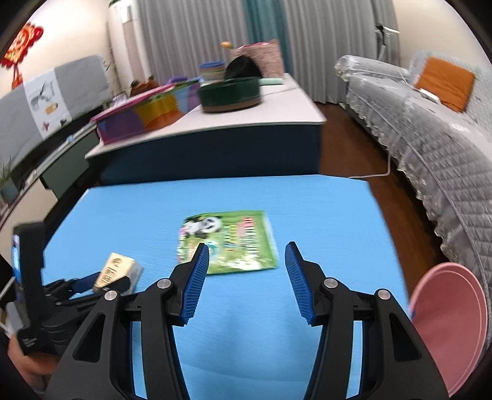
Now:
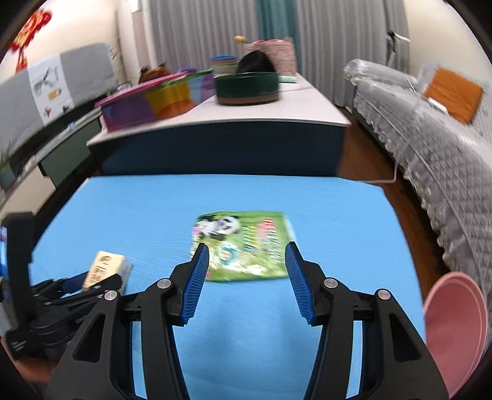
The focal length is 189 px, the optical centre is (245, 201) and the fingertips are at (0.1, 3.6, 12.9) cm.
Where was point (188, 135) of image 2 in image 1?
[176, 144]
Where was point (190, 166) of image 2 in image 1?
[180, 173]
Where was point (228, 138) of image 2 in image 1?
[213, 145]
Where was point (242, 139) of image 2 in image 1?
[226, 144]
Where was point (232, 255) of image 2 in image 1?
[214, 251]
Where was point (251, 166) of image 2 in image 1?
[235, 169]
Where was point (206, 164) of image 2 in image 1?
[195, 170]
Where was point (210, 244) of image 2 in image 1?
[194, 242]
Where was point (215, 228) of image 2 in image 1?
[199, 228]
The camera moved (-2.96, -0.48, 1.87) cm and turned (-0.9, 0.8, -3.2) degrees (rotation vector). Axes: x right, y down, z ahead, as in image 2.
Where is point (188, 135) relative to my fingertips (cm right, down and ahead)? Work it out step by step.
Match in image 1: (176, 144)
Lens distortion: too large to triangulate
Depth ≈ 30.0 cm
Right of the camera ≈ -9.8 cm
Down from the camera ≈ -11.4 cm
From the fingertips = (right, down, depth) - fingertips = (-9.8, -11.4, 30.0) - (0.1, 3.6, 12.9) = (-9.9, -15.0, 17.1) cm
Between the fingers? no
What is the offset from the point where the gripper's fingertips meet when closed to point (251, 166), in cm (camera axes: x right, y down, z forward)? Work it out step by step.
Match in image 1: (235, 169)
Lens distortion: small
Corrected for the turn = (235, 169) rotated by (0.9, -0.8, 3.2) degrees = (234, 165)
Parallax in x = 234 - 251 = -17 px
Pixels from centre = 234 - 245 = -11 px
Depth = (focal length × move right - pixels from centre × move ahead) / parallax = (189 × (-2.96) - (-11) × 1.87) / (-17) = (-559.44 - (-20.57)) / (-17) = -538.87 / (-17) = 31.7 cm
Right of the camera ≈ 0.9 cm
Down from the camera ≈ -6.1 cm
From the fingertips = (right, down, depth) - fingertips = (0.9, -6.1, 31.7) - (0.1, 3.6, 12.9) = (0.8, -9.7, 18.8) cm
Between the fingers? no
